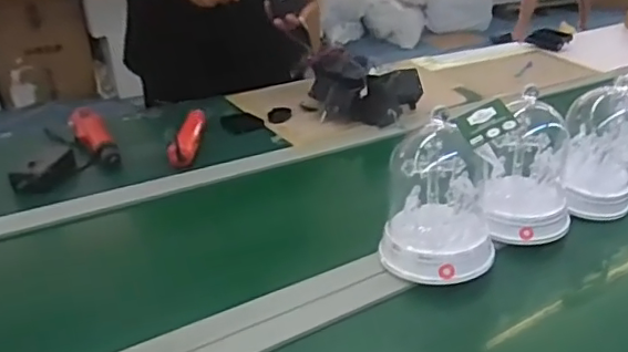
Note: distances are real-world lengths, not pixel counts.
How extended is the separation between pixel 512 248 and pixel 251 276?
2.295ft

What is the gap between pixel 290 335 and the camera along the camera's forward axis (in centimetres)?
75.2

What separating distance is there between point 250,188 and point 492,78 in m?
0.617

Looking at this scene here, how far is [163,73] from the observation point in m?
1.426

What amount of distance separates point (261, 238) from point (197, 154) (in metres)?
0.351

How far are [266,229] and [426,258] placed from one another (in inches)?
26.03

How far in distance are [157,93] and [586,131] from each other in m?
0.933

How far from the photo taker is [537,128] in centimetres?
84.6

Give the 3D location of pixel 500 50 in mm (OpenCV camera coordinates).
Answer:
(496, -337, 1599)

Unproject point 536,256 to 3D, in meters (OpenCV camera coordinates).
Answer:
(0.329, 0.119, 0.863)

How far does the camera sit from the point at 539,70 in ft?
4.959

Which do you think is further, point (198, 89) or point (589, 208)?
point (198, 89)

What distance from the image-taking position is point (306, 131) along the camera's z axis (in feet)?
3.840

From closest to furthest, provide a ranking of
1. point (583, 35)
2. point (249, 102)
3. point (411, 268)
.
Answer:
1. point (411, 268)
2. point (249, 102)
3. point (583, 35)

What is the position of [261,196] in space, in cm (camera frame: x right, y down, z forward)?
(-10.4, 4.6, 134.5)

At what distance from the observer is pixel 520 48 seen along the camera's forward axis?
1.609 m

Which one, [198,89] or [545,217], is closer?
[545,217]

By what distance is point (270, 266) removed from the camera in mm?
1386

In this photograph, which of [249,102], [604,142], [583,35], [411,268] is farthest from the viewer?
[583,35]

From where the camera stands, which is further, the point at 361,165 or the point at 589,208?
the point at 361,165

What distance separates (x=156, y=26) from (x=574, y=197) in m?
0.945

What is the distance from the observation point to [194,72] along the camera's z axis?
4.680 feet

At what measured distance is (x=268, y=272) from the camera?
4.542ft
